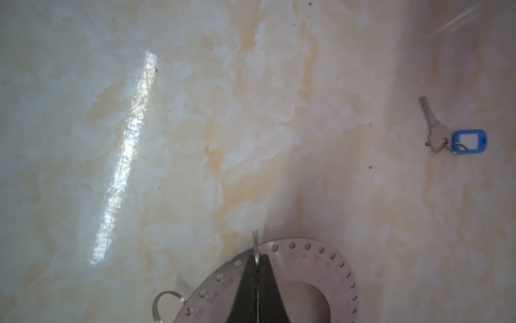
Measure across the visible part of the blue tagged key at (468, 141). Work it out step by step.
Physical size ≈ 2.2 cm
Edges: (468, 130), (470, 153)
Size in pixels = √((470 − 468)² + (153 − 130)²) = 23 px
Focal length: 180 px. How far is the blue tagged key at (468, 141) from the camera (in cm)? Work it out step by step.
Depth = focal length × physical size / size in pixels = 180 × 2.2 / 23 = 17.2 cm
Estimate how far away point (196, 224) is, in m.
0.125
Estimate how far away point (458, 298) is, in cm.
18.0
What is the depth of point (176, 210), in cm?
12.2
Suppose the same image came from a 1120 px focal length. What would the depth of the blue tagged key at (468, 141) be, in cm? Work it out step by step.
Depth = focal length × physical size / size in pixels = 1120 × 2.2 / 23 = 107.1 cm
